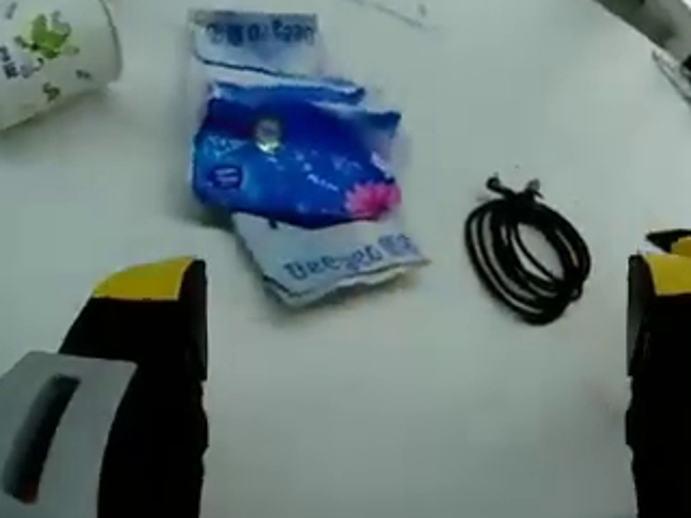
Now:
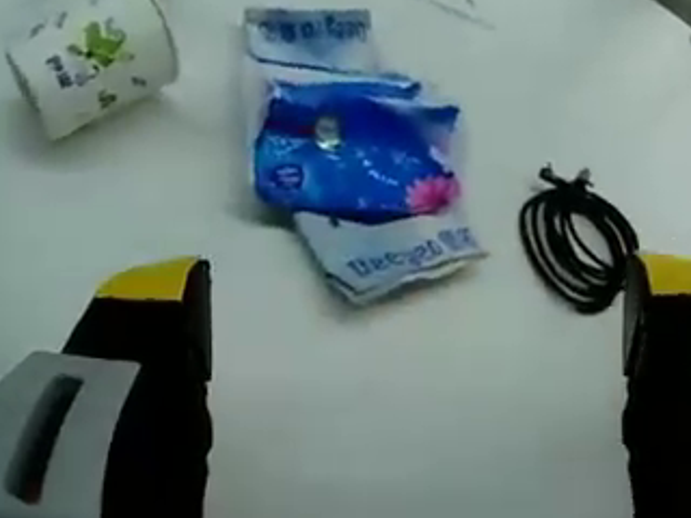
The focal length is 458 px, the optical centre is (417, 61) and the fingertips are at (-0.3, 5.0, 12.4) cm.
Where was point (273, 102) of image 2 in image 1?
[212, 102]
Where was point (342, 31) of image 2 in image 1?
[289, 34]
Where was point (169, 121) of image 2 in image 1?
[112, 117]
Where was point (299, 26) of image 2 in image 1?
[246, 29]
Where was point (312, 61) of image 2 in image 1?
[257, 63]
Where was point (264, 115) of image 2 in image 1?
[203, 114]
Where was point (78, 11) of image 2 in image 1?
[28, 4]
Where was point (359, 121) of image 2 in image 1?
[299, 125]
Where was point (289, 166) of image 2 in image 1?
[227, 167]
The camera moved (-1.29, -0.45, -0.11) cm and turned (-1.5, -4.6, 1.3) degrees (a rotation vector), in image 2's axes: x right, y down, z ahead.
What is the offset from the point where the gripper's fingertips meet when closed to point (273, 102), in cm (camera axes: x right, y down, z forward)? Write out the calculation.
Same point in image 1: (212, 102)
Lens distortion: too large to triangulate
Estimated depth ≈ 23.1 cm
Right of the camera ≈ -7.6 cm
Down from the camera ≈ 2.2 cm
From the fingertips = (right, down, depth) − fingertips = (-7.6, 2.2, 23.1) − (-0.3, 5.0, 12.4) = (-7.3, -2.8, 10.7) cm
Between the fingers? no
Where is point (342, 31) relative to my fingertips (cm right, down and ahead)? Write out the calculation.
Same point in image 1: (289, 34)
Lens distortion: too large to triangulate
Estimated depth ≈ 35.2 cm
Right of the camera = (x − centre x) × depth / focal length = (342 − 417) × 35.2 / 458 = -5.8 cm
Down from the camera = (y − centre y) × depth / focal length = (31 − 61) × 35.2 / 458 = -2.3 cm
From the fingertips = (right, down, depth) − fingertips = (-5.8, -2.3, 35.2) − (-0.3, 5.0, 12.4) = (-5.5, -7.3, 22.8) cm
Between the fingers? no
